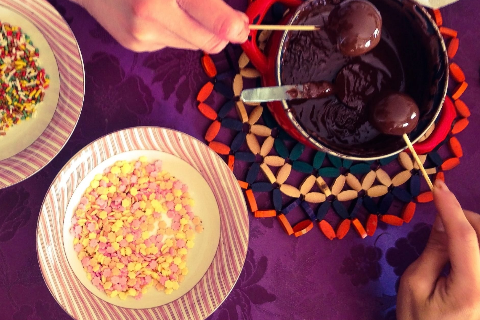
**how far between the point at 412,223 and the red enamel pot @ 279,50**
approximately 0.21 metres

**is the cake pop on stick @ 398,121 closer than 0.75 metres to the camera
(Y/N)**
Y

**what is distance of the woven round trivet to the camera**
approximately 0.45 metres

**From the camera, how far is the red enamel pot?**
approximately 0.40 metres

**Tell me the distance between the camera and the striped ceramic bowl @ 202,258.**
approximately 0.45 metres

**Can you tell how far the point at 343,25 is from the camera?**
approximately 0.39 metres

**Distance from camera to the point at 389,5: does it exceed 1 metre? (Y/N)**
N

